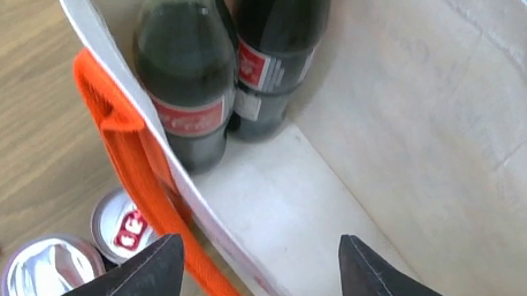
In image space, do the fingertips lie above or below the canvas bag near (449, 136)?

below

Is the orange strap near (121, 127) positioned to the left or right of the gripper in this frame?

left

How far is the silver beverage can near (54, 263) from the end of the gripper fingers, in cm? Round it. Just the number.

15

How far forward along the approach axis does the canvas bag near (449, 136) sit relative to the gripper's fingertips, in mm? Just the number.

136

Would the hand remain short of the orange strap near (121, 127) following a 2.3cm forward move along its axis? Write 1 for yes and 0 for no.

1

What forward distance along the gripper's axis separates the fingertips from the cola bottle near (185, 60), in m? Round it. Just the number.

0.11

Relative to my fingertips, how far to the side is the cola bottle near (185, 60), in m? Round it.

left 0.04

